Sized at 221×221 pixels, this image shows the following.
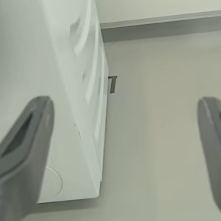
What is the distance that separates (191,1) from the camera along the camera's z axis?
1024 millimetres

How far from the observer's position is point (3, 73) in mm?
454

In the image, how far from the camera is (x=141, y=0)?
103.3 cm

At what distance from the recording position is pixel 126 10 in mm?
1058

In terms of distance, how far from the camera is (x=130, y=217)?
0.587 metres

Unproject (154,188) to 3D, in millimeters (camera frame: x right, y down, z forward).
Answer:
(72, 129, 614)

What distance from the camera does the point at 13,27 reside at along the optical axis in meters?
0.420

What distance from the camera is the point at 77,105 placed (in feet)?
1.667

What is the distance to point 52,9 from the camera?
0.438m

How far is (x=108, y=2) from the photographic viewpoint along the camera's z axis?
3.430 feet
